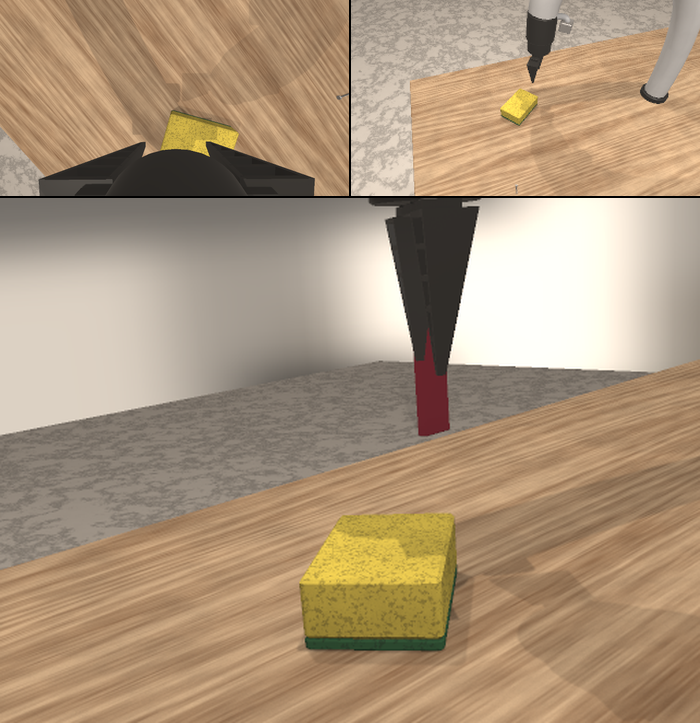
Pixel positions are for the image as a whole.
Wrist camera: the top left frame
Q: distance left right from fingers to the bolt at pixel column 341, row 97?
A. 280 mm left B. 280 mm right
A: B
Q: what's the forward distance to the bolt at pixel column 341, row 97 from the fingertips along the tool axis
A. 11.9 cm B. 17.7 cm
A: A
